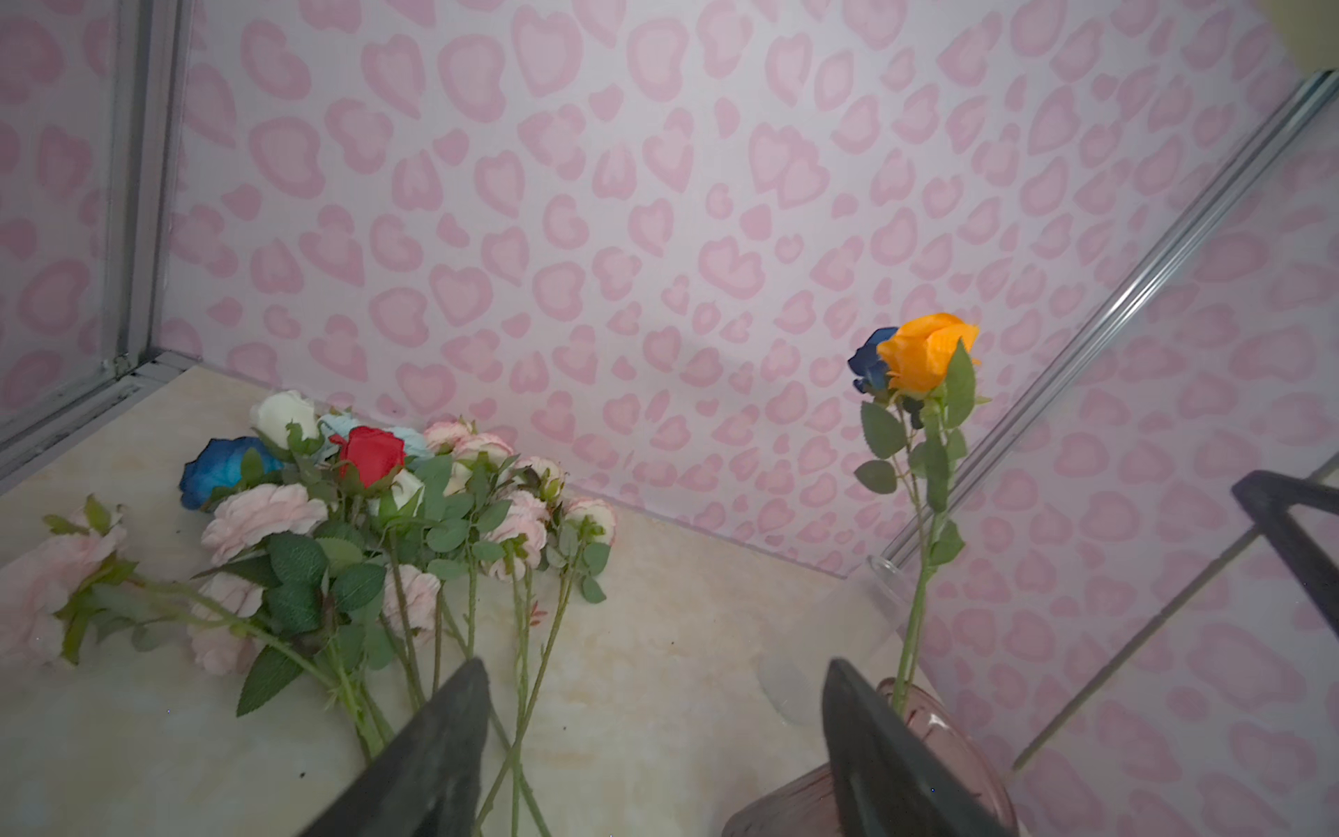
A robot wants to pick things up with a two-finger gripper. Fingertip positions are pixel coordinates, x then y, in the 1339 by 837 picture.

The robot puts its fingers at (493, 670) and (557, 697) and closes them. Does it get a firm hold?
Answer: Yes

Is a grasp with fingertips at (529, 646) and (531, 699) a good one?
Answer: No

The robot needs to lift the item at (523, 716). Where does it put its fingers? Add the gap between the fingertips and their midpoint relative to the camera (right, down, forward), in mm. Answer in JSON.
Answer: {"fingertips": [[505, 677], [553, 666]], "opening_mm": 48, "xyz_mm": [-112, 219, 433]}

